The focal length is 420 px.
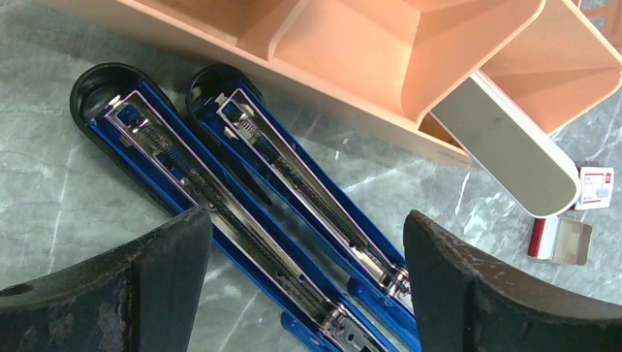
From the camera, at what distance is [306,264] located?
0.624ft

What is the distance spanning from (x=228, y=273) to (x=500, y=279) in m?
0.134

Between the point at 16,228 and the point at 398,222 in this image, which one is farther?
the point at 398,222

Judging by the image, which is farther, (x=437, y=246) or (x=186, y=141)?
(x=186, y=141)

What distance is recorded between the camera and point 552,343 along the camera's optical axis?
0.175 ft

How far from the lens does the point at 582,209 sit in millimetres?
369

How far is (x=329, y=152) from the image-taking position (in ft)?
0.706

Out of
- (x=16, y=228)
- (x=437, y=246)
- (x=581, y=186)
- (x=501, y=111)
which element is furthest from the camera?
(x=581, y=186)

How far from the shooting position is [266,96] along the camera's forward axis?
0.610 ft

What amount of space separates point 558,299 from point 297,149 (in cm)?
12.5

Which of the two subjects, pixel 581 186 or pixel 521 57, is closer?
pixel 521 57

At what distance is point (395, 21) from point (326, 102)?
0.183 feet

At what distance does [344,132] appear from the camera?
21.8 cm

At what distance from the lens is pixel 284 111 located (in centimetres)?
19.5

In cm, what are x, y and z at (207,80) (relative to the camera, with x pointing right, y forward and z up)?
(-4.0, 16.2, 3.7)

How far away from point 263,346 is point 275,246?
59 millimetres

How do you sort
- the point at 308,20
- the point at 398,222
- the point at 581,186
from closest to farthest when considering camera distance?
the point at 308,20 < the point at 398,222 < the point at 581,186

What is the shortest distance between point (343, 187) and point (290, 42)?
0.284ft

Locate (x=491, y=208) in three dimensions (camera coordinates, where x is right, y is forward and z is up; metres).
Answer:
(0.132, 0.302, -0.023)

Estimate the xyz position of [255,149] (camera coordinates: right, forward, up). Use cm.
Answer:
(-2.2, 17.0, 1.1)

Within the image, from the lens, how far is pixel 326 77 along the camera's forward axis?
177mm

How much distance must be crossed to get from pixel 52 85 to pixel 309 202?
0.108m

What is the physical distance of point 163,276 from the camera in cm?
10.6
